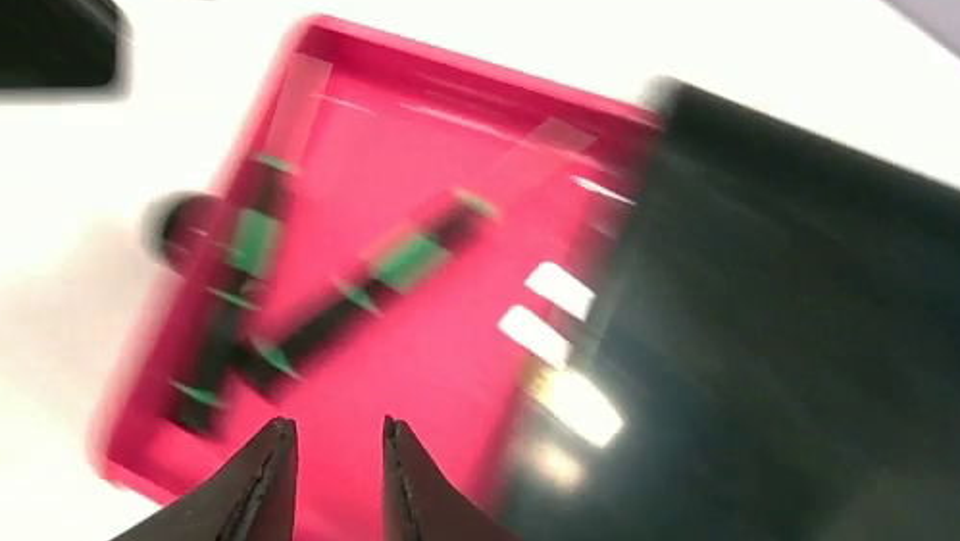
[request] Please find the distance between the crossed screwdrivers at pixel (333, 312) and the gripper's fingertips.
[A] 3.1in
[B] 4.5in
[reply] B
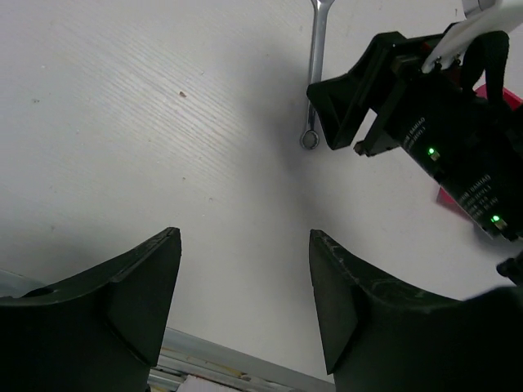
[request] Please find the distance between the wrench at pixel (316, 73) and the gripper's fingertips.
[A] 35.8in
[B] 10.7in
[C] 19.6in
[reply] B
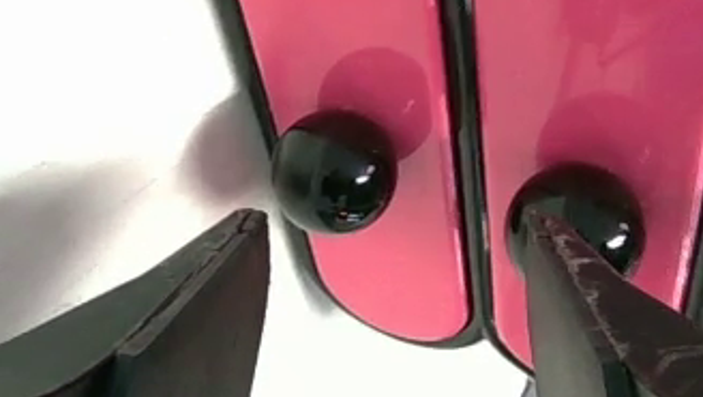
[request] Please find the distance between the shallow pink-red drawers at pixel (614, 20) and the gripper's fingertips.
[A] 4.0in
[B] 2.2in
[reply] B
